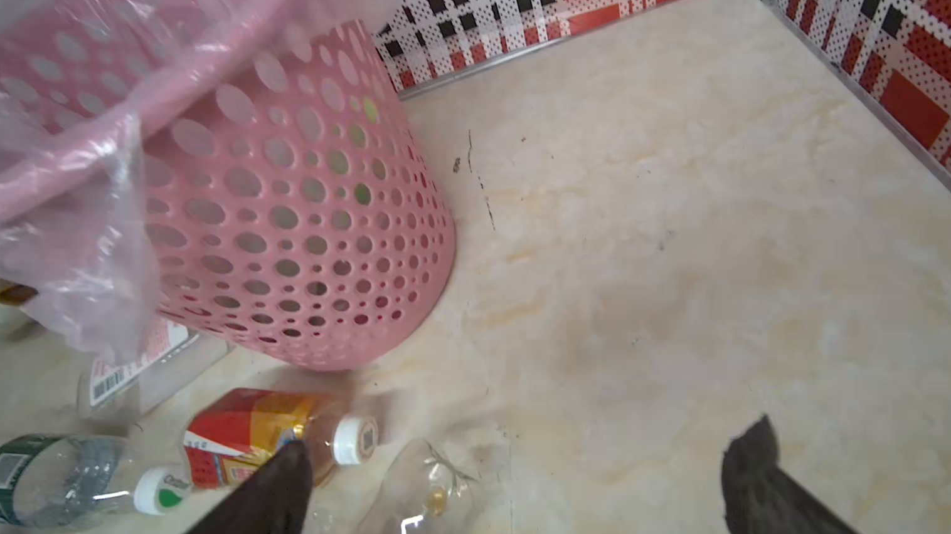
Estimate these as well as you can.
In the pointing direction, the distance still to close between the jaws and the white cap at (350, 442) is 13.9 cm.
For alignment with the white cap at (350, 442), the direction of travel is left.
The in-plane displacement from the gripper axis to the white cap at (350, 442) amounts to 11.4 cm left and 16.9 cm down.
